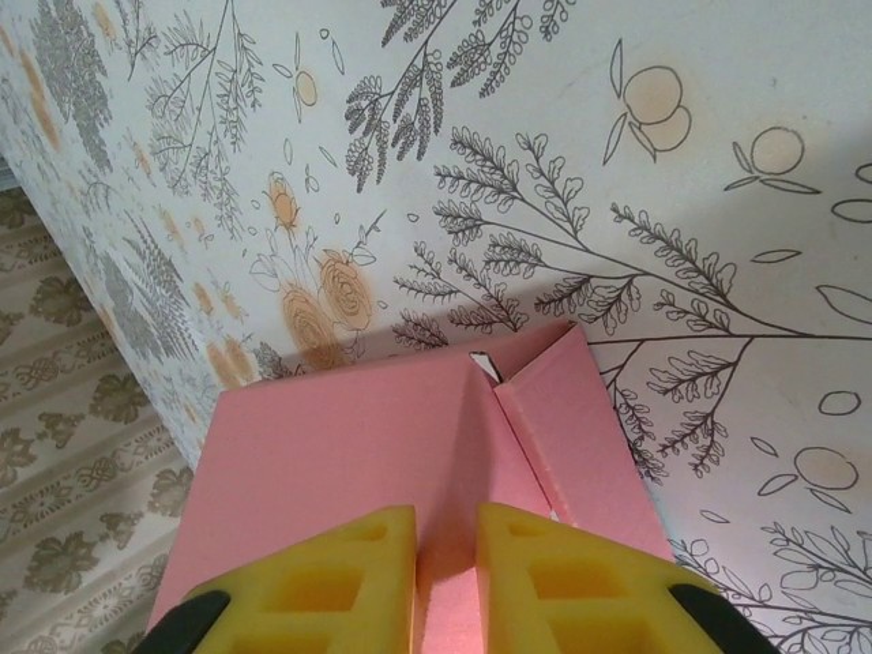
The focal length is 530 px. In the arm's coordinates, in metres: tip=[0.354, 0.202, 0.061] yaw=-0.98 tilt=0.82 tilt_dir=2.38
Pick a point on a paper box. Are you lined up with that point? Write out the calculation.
Paper box: at (446, 429)
Going straight down, the gripper lands at: (468, 510)
Offset right in the picture ≈ -0.014 m
Offset up in the picture ≈ 0.004 m
Picture right, in the arm's axes = (cos(yaw), sin(yaw)) = (cos(-0.98), sin(-0.98)) = (0.557, -0.830)
Picture up, in the arm's axes = (-sin(yaw), cos(yaw)) = (0.830, 0.557)
Move = offset right * picture right + offset up * picture up = -0.014 * (0.557, -0.830) + 0.004 * (0.830, 0.557) = (-0.004, 0.014) m
New position = tip + move = (0.354, 0.202) + (-0.004, 0.014) = (0.350, 0.216) m
Length of the move = sqrt((-0.004)^2 + 0.014^2) = 0.015 m
Lined up (within 0.02 m)? 0.015 < 0.02, so yes
